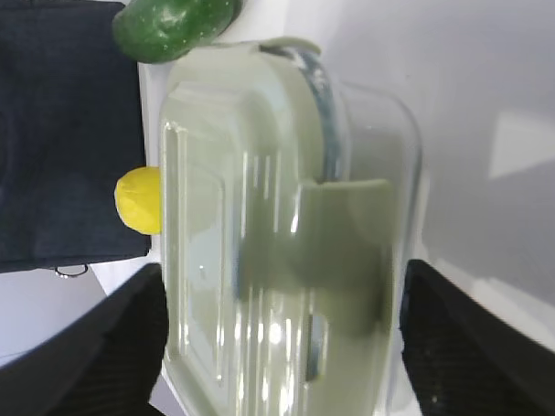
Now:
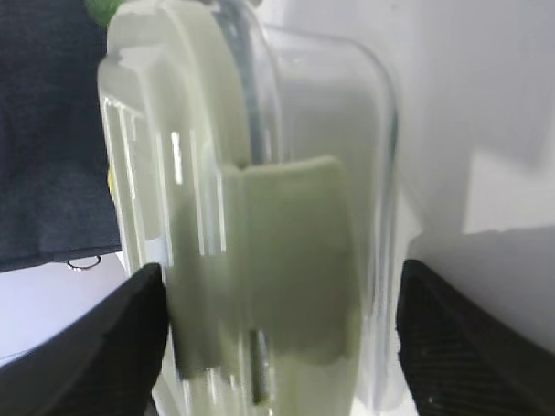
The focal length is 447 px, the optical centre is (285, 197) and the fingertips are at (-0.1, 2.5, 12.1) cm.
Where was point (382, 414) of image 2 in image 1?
[391, 415]
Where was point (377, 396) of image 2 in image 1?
[385, 399]
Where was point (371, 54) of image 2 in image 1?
[404, 106]
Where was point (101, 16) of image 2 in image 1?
[131, 46]
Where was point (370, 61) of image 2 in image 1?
[403, 111]
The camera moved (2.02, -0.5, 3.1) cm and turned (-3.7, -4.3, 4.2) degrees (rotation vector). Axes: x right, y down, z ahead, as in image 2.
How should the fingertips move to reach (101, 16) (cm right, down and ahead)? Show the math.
Same point in image 1: (131, 46)
Lens distortion: small
With the camera's turn undone = (131, 46) rotated by (3.7, 4.3, -4.2) degrees = (153, 28)
Disparity in x = 153 - 101 = 52 px
Pixels from centre = 153 - 285 = -132 px
Depth = (focal length * move right - pixels from centre * move ahead) / disparity = (447 * 2.02 - (-132) * 3.1) / 52 = (902.94 - (-409.2)) / 52 = 1312.14 / 52 = 25.2 cm
Right of the camera = (x - centre x) * depth / focal length = (101 - 285) * 25.2 / 447 = -10.4 cm
Down from the camera = (y - centre y) * depth / focal length = (16 - 197) * 25.2 / 447 = -10.2 cm
Offset = (right, down, depth) - fingertips = (-10.4, -10.2, 25.2) - (-0.1, 2.5, 12.1) = (-10.3, -12.7, 13.1) cm
If I closed now, would that point be between the fingertips? no
